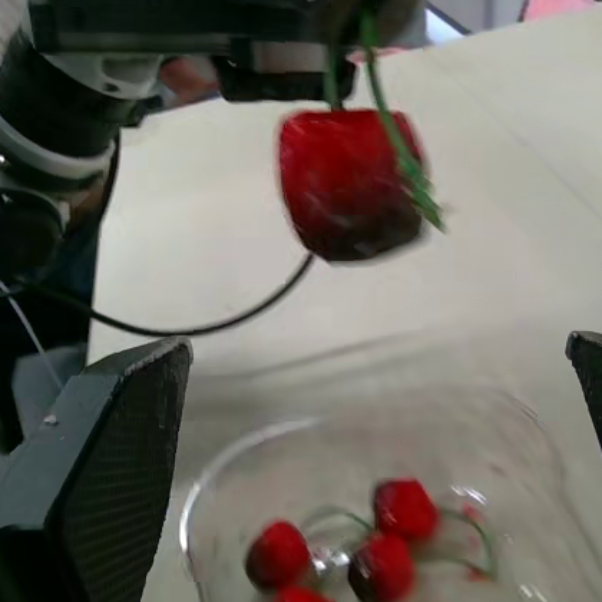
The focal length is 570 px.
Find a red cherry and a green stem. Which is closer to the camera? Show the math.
Red cherry: pixel (278, 558), depth ≈ 24.8 cm
Green stem: pixel (456, 515), depth ≈ 27.8 cm
Compare the depths: 24.8 < 27.8
Closer: red cherry
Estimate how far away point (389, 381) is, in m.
0.34
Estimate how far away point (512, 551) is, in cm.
26.0
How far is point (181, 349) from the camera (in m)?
0.10
